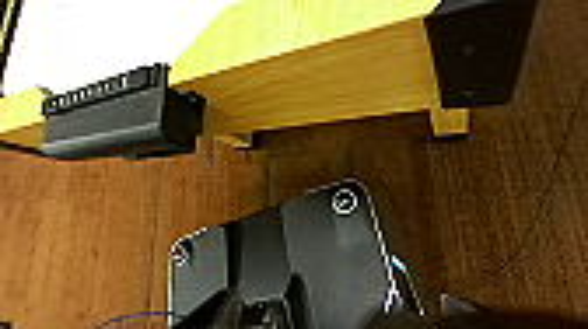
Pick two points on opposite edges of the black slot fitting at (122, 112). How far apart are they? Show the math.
Real size ≈ 7.9 cm
Opposite edges: (122, 75), (122, 152)
Size in pixels = 152 − 75 = 77 px
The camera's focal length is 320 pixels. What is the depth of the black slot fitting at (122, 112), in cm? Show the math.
Depth = focal length × real size ÷ size in pixels = 320 × 7.9 ÷ 77 = 32.8 cm
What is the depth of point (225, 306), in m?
0.12
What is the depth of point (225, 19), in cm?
27.1
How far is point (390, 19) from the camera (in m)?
0.19
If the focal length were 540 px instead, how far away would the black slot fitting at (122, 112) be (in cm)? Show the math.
Depth = focal length × real size ÷ size in pixels = 540 × 7.9 ÷ 77 = 55.4 cm
